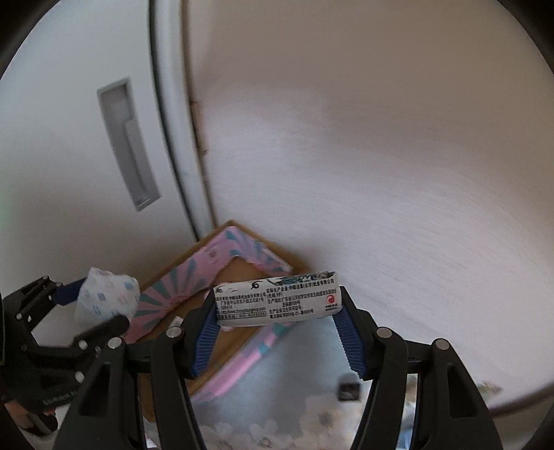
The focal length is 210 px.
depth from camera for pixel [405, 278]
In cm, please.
21.8
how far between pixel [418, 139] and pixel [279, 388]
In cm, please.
35.9
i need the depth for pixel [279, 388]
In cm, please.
26.6
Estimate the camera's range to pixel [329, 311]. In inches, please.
3.8
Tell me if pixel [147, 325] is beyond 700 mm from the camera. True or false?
false
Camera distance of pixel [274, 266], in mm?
361
